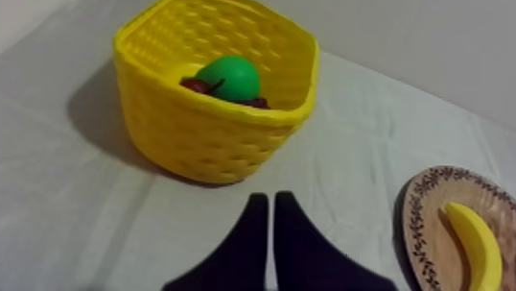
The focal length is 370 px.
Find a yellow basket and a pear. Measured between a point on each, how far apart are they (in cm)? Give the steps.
Yellow basket: pixel (199, 136), depth ≈ 31.9 cm
Pear: pixel (232, 79), depth ≈ 42.2 cm
Gap across the image ≈ 6.3 cm
Depth gap = 42.2 - 31.9 = 10.3 cm
Total distance = √(gap across the image² + depth gap²) = √(6.3² + 10.3²) = 12.1 cm
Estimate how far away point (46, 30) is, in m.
0.526
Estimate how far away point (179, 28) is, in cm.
46.3
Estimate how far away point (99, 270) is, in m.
0.264
